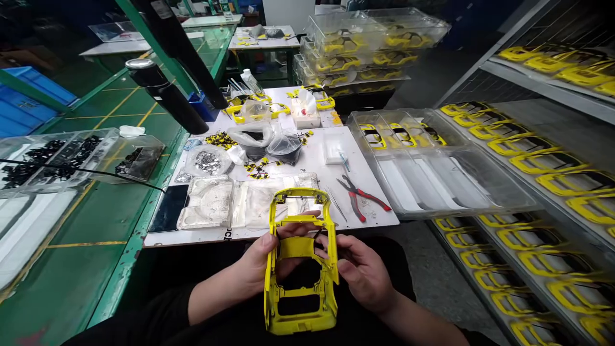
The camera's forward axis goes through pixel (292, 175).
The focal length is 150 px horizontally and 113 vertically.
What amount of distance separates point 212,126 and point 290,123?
0.329 metres

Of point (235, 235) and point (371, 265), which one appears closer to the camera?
point (371, 265)

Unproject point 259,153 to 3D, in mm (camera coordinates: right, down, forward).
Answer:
(-105, -91, 477)

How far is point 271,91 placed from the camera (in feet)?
8.592

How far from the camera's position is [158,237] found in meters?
0.369

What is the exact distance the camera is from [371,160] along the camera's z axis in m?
0.582

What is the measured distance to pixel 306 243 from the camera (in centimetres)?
25.8

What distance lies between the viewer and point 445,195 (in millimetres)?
553

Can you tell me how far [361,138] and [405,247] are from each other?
1.010 meters

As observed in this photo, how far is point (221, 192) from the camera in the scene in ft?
1.278

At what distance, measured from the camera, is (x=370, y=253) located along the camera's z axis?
0.765 feet

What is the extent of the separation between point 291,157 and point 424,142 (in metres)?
0.635

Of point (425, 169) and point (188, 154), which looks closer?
point (188, 154)

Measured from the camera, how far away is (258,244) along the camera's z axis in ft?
0.630

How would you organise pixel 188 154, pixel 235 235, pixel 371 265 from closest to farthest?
1. pixel 371 265
2. pixel 235 235
3. pixel 188 154

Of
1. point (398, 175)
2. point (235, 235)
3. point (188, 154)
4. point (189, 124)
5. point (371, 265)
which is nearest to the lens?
point (371, 265)

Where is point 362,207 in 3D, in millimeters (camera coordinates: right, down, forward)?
(181, 112, 393)

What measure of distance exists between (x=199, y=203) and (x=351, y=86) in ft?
4.015

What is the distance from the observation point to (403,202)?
1.784ft

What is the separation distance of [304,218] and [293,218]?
1.8 cm

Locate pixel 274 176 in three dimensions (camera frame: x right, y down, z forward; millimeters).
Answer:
(-53, 7, 451)

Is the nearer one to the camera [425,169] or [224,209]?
[224,209]

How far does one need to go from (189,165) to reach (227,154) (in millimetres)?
123
